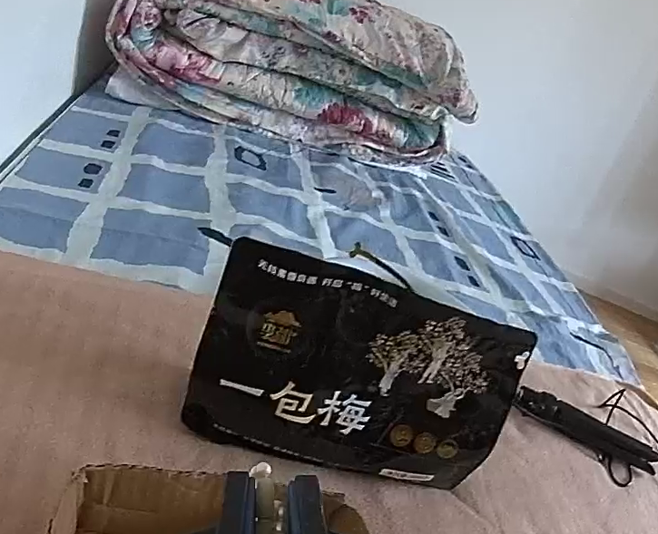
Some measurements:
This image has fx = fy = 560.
- Can you tell how far the spot at x=525, y=257 is from the camera?
a) 107.0 centimetres
b) 75.1 centimetres
- a
- Distance, the spot at x=83, y=213 to the spot at x=519, y=22?
a) 32.6 centimetres
b) 140.0 centimetres
c) 67.6 centimetres
- b
- In this picture, how far from the camera is the spot at x=519, y=22?
a) 149.0 centimetres
b) 1569.4 centimetres
c) 326.6 centimetres
d) 716.0 centimetres
- a
- What distance is the spot at x=83, y=213 from the camera at?
a) 99.9 centimetres
b) 60.8 centimetres
c) 269.4 centimetres
d) 164.0 centimetres
- b
- What is the Euclidean distance between the spot at x=161, y=135 and the spot at x=511, y=13?
a) 114.0 centimetres
b) 211.9 centimetres
- a
- From the viewpoint of this shot, is the spot at x=464, y=297 under 50 centimetres away?
a) No
b) Yes
- a
